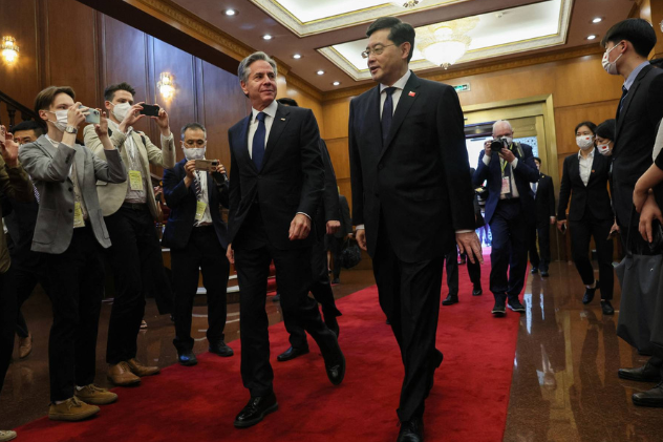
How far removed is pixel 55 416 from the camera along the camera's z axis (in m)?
2.13

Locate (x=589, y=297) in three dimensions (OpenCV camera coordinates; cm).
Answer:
(215, 64, 418)

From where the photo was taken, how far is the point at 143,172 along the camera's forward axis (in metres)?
2.89

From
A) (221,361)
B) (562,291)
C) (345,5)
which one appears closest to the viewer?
(221,361)

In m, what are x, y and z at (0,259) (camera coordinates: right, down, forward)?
(-1.19, 0.14, 1.76)

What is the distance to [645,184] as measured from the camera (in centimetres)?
161

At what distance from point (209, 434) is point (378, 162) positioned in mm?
1233

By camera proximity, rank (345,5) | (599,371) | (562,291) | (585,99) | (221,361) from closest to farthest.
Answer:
(599,371) → (221,361) → (562,291) → (345,5) → (585,99)

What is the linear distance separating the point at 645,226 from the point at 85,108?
2.29 m

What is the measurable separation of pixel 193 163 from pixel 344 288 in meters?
3.85

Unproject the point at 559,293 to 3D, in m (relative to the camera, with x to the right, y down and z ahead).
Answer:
(2.22, 0.70, 4.85)

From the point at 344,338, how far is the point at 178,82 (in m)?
6.44

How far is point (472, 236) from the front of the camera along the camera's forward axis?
1.78 meters

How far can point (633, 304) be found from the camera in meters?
1.93

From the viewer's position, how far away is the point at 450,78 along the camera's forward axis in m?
9.73

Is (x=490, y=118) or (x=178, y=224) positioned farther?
(x=490, y=118)

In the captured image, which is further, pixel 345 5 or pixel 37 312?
pixel 345 5

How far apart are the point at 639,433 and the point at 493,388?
0.61 meters

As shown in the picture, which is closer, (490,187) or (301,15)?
(490,187)

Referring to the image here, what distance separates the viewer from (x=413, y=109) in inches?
72.5

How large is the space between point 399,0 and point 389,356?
431 cm

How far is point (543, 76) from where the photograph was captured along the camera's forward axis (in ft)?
30.0

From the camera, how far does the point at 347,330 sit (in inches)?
146
